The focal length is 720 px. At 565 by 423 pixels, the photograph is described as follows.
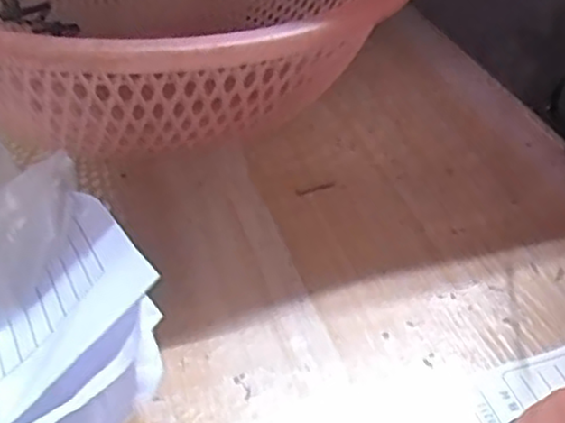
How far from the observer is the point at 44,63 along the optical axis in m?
0.288

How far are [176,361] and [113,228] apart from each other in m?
0.060

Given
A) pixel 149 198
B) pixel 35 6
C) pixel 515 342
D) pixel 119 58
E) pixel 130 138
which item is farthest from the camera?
pixel 35 6

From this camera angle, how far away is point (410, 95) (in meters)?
0.492

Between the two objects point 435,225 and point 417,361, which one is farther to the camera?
point 435,225

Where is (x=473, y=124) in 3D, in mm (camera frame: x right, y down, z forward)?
(124, -56, 463)

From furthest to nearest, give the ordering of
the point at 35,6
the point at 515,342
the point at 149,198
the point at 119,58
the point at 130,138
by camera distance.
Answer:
the point at 35,6
the point at 149,198
the point at 130,138
the point at 515,342
the point at 119,58

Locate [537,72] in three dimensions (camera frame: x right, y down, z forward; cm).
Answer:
(41.5, -22.6, 114.3)

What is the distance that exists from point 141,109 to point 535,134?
0.257 metres

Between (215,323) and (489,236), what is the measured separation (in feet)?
0.492

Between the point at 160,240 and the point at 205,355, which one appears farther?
the point at 160,240

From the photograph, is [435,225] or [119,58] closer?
[119,58]

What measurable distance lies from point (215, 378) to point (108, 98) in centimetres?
13.0

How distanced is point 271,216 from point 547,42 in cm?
89.6

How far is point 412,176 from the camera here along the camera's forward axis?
0.418 meters

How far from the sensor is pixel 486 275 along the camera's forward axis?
1.146 feet

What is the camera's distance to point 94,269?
0.932 feet

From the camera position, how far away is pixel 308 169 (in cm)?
41.8

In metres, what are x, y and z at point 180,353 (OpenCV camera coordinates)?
(-0.041, 0.058, 0.307)

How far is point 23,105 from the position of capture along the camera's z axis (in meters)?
0.338

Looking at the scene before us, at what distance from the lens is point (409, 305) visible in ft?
1.080

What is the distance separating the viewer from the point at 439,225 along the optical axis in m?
0.377

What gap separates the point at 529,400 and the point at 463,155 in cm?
18.0
